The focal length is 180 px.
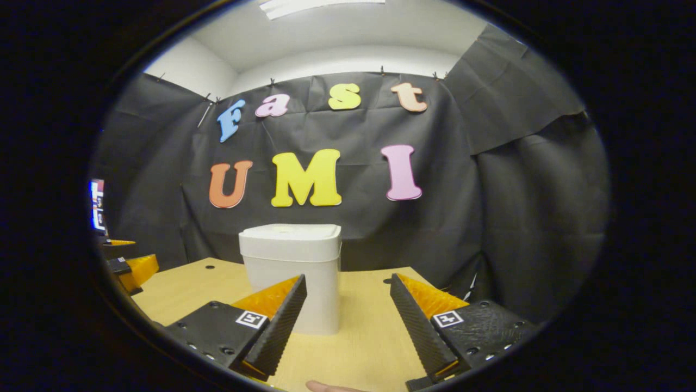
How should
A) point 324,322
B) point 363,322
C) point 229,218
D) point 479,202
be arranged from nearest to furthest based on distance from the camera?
point 324,322 → point 363,322 → point 479,202 → point 229,218

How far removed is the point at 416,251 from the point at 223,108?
1.666 metres

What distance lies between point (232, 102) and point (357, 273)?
1.535 m

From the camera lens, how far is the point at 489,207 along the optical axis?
2.136 feet

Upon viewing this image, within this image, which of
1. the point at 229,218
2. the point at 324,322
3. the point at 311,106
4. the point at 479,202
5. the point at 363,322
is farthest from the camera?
the point at 311,106

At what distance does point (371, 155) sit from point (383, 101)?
40.3 centimetres

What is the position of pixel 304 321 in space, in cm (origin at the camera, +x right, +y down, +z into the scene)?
(-9.7, 28.8, 27.7)

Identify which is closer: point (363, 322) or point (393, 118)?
point (363, 322)

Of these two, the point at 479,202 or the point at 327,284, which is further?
the point at 479,202

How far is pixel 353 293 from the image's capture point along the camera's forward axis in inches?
21.59

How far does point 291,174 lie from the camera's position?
2.673 feet

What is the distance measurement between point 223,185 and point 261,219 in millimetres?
352

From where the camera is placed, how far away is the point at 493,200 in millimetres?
614

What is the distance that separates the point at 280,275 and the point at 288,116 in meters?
0.956

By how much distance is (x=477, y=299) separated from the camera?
65.8 centimetres

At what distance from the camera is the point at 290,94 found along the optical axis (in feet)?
2.868

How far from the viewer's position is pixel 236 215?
2.588ft

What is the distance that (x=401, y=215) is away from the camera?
770 millimetres

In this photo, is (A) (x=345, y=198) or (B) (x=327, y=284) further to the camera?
(A) (x=345, y=198)

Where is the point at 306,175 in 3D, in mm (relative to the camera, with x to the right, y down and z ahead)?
(-213, -148, 813)

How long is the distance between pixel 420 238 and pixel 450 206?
0.764 feet

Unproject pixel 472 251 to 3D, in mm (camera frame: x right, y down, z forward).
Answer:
(645, 294, 718)

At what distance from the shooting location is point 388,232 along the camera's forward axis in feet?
2.537
